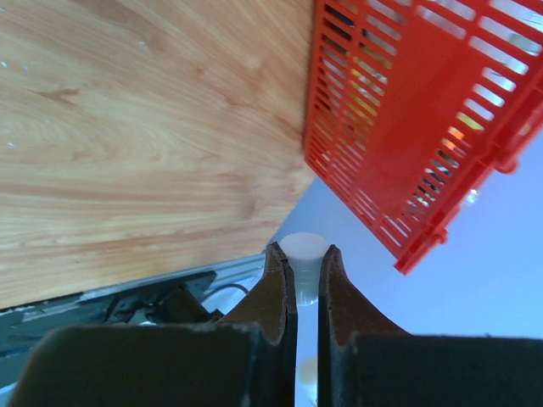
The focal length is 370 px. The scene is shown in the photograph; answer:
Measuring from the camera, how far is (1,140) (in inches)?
9.64

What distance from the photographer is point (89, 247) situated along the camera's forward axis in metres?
0.370

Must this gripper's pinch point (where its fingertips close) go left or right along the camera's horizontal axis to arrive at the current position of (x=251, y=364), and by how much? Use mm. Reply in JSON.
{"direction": "left", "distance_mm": 17}

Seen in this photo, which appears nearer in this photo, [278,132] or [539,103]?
[539,103]

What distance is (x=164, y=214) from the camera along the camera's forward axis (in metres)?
0.424

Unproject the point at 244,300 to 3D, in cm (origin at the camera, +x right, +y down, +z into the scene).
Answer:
(-0.6, 2.3, 8.8)

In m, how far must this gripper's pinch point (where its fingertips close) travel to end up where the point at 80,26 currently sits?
0.198

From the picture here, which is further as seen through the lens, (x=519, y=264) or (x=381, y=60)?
(x=519, y=264)

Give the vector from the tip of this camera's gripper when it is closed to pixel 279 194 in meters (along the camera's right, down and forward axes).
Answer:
(0.000, -0.034, 0.486)

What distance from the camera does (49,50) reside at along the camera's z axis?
0.230 m

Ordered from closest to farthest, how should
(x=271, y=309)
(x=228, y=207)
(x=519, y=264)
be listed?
(x=271, y=309), (x=228, y=207), (x=519, y=264)

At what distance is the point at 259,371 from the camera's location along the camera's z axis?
35 millimetres

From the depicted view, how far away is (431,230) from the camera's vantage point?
1.289 feet

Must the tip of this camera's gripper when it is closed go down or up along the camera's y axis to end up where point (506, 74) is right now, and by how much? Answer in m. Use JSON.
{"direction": "up", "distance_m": 0.107}

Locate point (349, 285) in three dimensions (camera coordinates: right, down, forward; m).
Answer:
(0.021, 0.022, 0.098)

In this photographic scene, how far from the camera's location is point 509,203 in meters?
0.608

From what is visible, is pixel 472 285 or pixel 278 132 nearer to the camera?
pixel 278 132

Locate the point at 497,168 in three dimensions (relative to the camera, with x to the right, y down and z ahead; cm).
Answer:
(17.8, -2.8, 27.0)

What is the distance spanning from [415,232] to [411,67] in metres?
0.204

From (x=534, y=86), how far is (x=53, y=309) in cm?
45.8

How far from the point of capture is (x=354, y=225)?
0.735 metres

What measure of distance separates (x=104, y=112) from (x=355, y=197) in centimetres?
34.2

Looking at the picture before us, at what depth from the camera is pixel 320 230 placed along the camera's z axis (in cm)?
76.9

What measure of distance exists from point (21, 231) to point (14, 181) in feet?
0.167

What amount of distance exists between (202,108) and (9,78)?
0.510 feet

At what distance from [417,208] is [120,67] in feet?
1.049

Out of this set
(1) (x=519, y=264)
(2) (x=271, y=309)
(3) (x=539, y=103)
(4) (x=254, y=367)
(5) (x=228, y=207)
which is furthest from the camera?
(1) (x=519, y=264)
